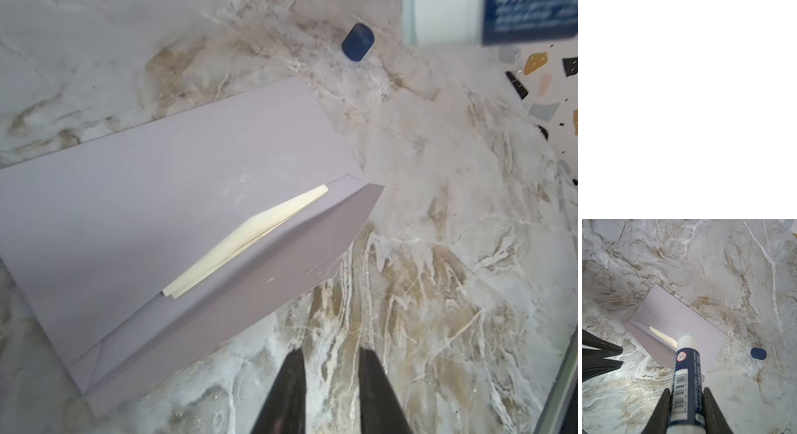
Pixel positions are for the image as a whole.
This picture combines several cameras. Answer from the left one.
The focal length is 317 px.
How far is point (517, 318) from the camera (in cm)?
31.7
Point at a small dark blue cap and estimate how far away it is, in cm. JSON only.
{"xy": [357, 42], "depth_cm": 31.4}
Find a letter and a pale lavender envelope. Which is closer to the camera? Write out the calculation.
Letter: at (250, 236), depth ≈ 20.9 cm
Pale lavender envelope: at (123, 207), depth ≈ 17.9 cm
Depths: 17.9 < 20.9
Closer: pale lavender envelope
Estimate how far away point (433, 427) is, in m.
0.228
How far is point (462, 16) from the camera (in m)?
0.085
